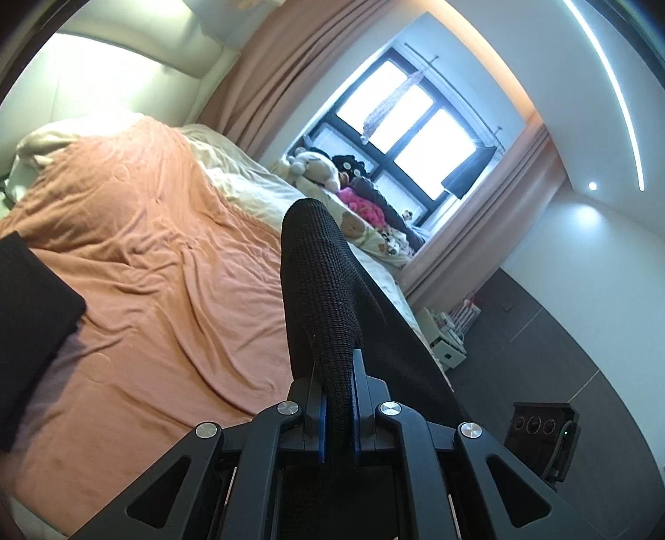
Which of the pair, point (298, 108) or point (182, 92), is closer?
point (182, 92)

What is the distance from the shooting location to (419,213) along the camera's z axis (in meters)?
2.713

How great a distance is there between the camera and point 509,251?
1.904m

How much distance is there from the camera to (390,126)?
2.216 metres

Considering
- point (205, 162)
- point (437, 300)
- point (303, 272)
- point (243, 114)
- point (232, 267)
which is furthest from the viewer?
point (437, 300)

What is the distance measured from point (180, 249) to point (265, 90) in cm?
116.3

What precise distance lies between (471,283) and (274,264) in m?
1.743

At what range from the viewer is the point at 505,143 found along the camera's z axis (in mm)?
1903

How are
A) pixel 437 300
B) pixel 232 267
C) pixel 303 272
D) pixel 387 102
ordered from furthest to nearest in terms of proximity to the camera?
pixel 437 300
pixel 387 102
pixel 232 267
pixel 303 272

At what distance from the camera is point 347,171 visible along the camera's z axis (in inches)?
84.38

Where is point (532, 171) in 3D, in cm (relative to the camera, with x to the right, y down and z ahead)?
(158.0, -81.7, 153.3)

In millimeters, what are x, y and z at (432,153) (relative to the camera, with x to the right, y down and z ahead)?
(1021, -1204, 2369)

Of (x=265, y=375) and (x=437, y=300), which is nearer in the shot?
(x=265, y=375)

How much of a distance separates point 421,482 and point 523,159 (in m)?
2.214

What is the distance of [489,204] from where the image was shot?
165.2cm

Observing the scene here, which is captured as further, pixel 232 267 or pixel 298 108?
pixel 298 108

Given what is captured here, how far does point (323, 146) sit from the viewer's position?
2.280 meters

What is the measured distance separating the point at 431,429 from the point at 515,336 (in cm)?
207.6

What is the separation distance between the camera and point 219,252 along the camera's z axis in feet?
2.253

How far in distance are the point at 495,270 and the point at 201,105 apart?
2506mm

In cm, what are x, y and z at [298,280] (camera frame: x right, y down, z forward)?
(-1.5, 0.5, 11.2)

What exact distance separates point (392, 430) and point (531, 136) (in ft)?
7.478

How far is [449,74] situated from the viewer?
5.354 ft
